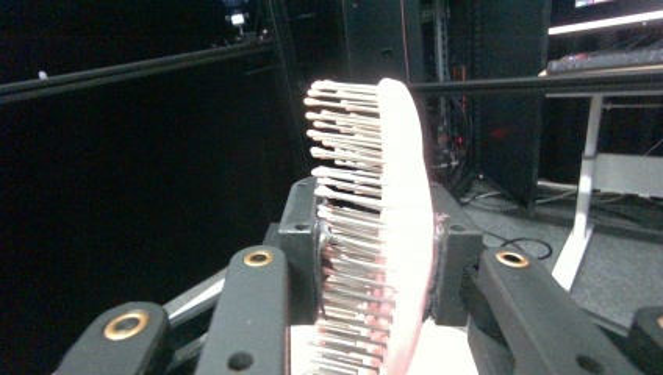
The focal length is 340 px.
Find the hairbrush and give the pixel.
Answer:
(383,227)

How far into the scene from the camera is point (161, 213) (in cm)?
112.1

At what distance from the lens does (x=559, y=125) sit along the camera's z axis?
5.399 ft

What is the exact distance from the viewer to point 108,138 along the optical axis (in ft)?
3.189

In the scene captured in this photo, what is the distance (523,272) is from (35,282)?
1190 millimetres

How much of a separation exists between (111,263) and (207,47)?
765 millimetres

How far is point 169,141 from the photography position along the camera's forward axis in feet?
3.620

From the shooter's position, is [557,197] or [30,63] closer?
[30,63]

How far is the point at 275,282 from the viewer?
0.219ft

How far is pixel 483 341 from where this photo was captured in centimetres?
7.3

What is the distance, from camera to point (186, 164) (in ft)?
3.800

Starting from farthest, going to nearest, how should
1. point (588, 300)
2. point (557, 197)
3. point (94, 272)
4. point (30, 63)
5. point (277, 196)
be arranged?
point (557, 197) → point (277, 196) → point (588, 300) → point (94, 272) → point (30, 63)

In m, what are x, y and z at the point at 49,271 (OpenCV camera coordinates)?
(-0.763, 0.226, 0.915)

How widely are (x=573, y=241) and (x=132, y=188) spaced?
5.274 ft

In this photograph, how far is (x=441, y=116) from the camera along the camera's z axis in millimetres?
1732

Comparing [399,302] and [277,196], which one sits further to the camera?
[277,196]

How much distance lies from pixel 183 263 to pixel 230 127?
1.703 ft

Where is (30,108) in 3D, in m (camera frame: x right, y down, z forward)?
(-0.744, -0.198, 0.837)
